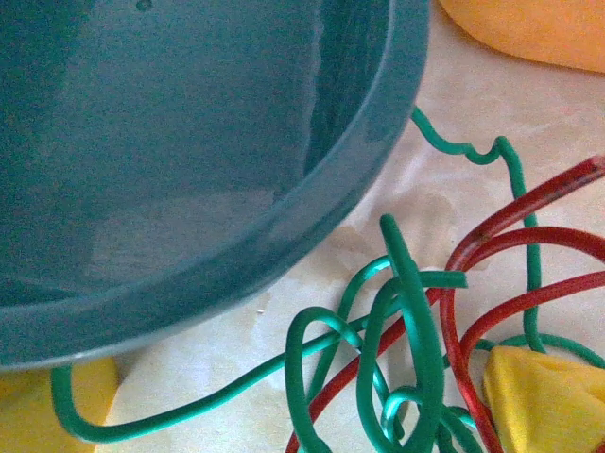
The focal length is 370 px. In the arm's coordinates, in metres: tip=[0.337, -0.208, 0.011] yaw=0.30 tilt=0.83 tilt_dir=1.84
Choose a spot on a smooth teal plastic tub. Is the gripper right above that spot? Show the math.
Smooth teal plastic tub: at (190, 142)
Going straight down, the gripper lands at: (299, 365)
Gap right in the image ~ -0.034 m
Gap up in the image ~ 0.065 m
Image right, in the arm's axes = (cos(yaw), sin(yaw)) = (cos(0.30), sin(0.30)) = (0.955, 0.296)
Image up, in the arm's axes = (-sin(yaw), cos(yaw)) = (-0.296, 0.955)
Move = gap right * image right + gap up * image up = -0.034 * (0.955, 0.296) + 0.065 * (-0.296, 0.955) = (-0.052, 0.052) m
Goal = tip + move = (0.337, -0.208) + (-0.052, 0.052) = (0.285, -0.156) m
Distance to move = sqrt((-0.052)**2 + 0.052**2) = 0.074 m
Lined up (within 0.02 m)? 0.074 >= 0.02, so no
